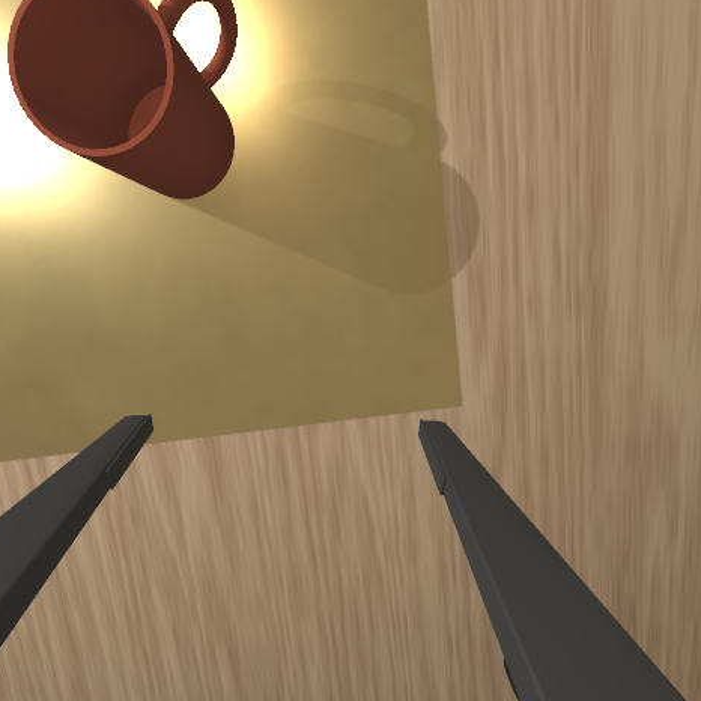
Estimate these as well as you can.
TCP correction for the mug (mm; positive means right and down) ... (-118, -121)
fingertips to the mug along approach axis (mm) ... 197
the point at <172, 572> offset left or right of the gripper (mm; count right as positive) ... -120
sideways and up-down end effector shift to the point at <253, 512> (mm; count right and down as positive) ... (-48, +188)
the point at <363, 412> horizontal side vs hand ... right
